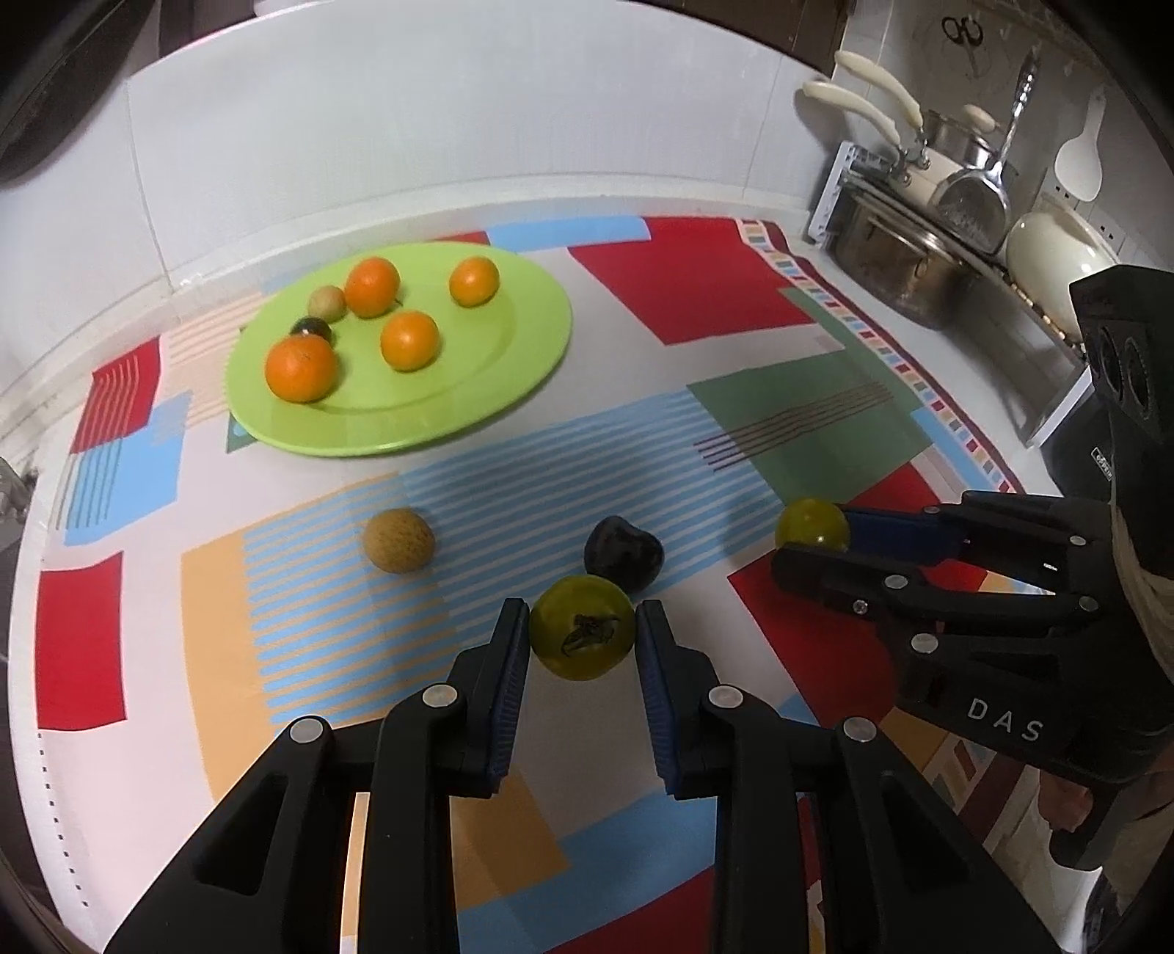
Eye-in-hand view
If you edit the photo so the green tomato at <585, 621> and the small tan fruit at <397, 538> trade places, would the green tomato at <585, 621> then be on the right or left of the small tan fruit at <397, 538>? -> left
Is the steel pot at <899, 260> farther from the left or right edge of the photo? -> left
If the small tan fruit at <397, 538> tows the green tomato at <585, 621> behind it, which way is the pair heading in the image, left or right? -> left
